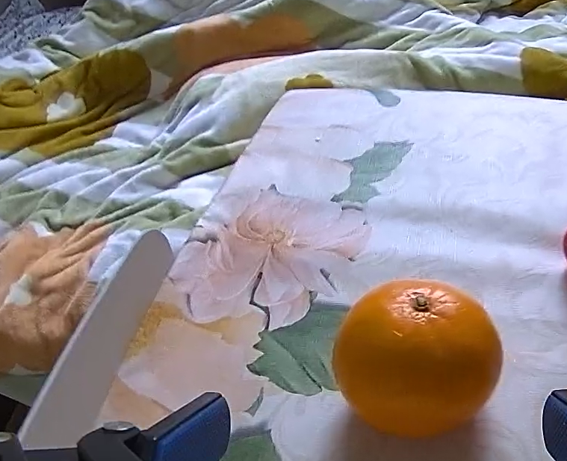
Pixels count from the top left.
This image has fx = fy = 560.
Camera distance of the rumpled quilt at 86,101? 87.6 centimeters, roughly.
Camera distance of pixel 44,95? 86.4 centimeters, roughly.
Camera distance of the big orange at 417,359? 16.3 centimeters, roughly.
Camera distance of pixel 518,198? 27.3 centimeters, roughly.
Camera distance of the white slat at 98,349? 21.2 centimeters, roughly.
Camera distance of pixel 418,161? 31.2 centimeters, roughly.
